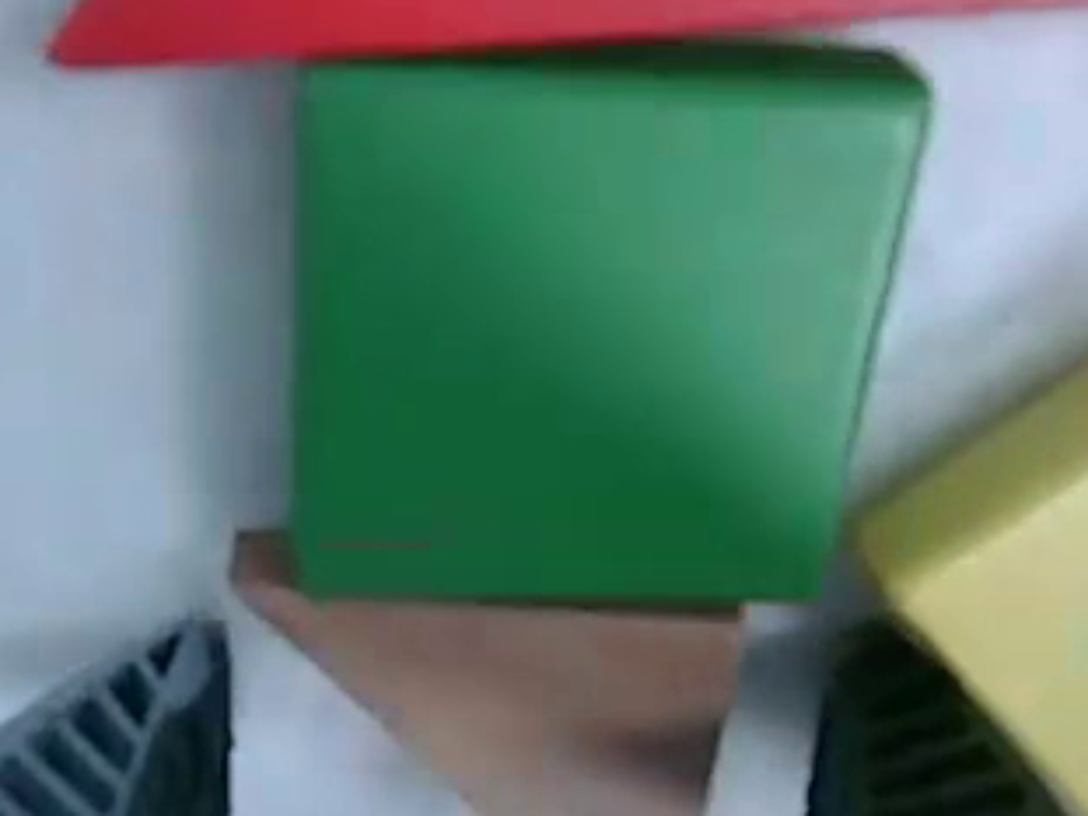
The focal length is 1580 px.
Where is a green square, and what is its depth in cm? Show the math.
Location: (592, 274)
Opposite edges: (299, 317), (876, 327)
Size in pixels = √((876 - 299)² + (327 - 317)²) = 577 px
True size ≈ 3.6 cm
Depth = focal length × true size / size in pixels = 1580 × 3.6 / 577 = 9.9 cm
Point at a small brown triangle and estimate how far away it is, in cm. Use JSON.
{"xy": [571, 723], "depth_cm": 11.7}
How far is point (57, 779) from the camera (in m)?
0.101
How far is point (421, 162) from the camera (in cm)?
9.5
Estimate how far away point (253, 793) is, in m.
0.131
